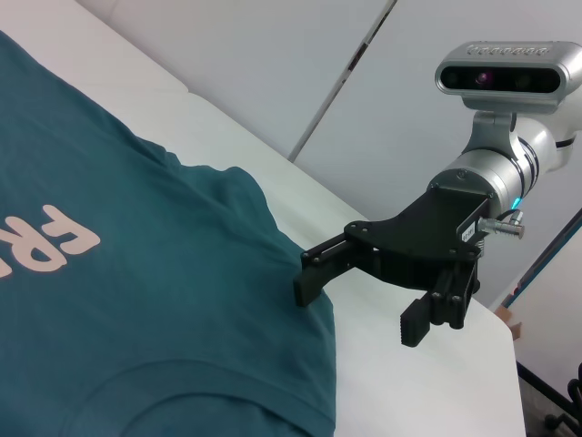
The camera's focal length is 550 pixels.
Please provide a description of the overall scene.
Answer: A dark teal garment with pale pink lettering is spread across a white surface. A robotic arm with a black two-fingered gripper and a silver camera mounted on it reaches in from the right. The background is plain and light grey, with some dark items at the lower right.
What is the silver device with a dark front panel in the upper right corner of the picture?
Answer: It is a camera mounted on the robotic arm.
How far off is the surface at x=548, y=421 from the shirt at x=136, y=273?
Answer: 1844 millimetres
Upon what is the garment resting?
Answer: On a white table
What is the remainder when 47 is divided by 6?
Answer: Five
